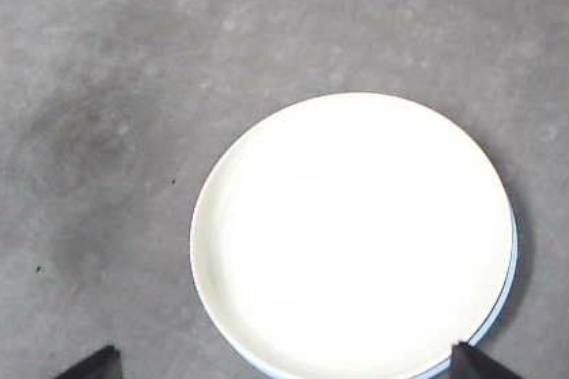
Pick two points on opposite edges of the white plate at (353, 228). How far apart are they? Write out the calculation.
Real size ≈ 20.1 cm
Opposite edges: (210, 316), (496, 173)
Size in pixels = √((496 − 210)² + (316 − 173)²) = 320 px
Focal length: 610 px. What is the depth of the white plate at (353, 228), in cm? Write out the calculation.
Distance = focal length × real size ÷ size in pixels = 610 × 20.1 ÷ 320 = 38.3 cm
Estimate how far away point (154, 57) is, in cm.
55.2
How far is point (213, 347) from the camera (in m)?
0.404
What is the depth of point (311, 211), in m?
0.427
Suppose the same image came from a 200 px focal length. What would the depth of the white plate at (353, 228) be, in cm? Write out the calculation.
Distance = focal length × real size ÷ size in pixels = 200 × 20.1 ÷ 320 = 12.6 cm
